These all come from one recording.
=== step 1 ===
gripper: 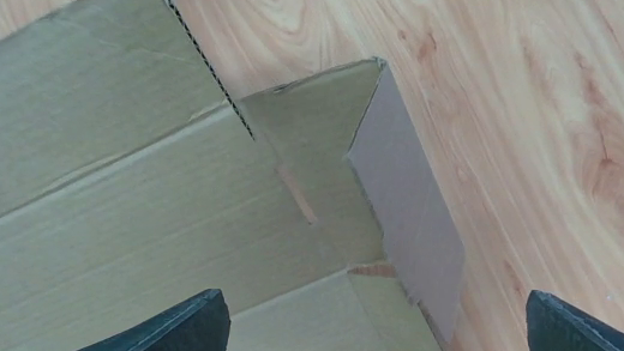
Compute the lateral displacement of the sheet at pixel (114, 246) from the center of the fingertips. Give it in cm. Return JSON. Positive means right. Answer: {"right_cm": -9.5}
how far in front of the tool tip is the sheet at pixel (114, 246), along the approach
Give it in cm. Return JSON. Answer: {"value_cm": 4.2}
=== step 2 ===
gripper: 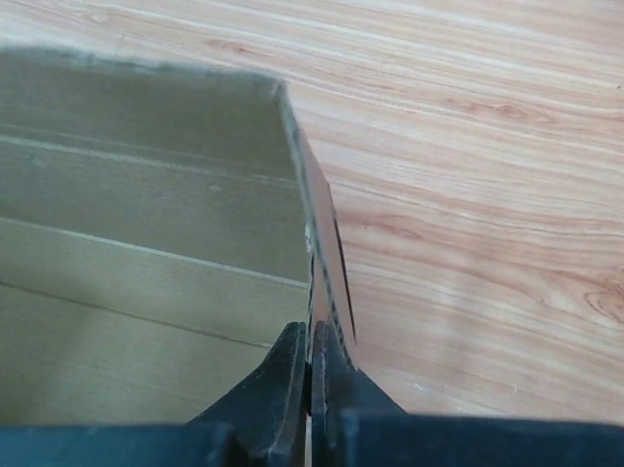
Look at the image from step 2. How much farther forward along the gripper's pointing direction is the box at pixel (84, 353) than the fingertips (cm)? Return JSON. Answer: {"value_cm": 4.3}
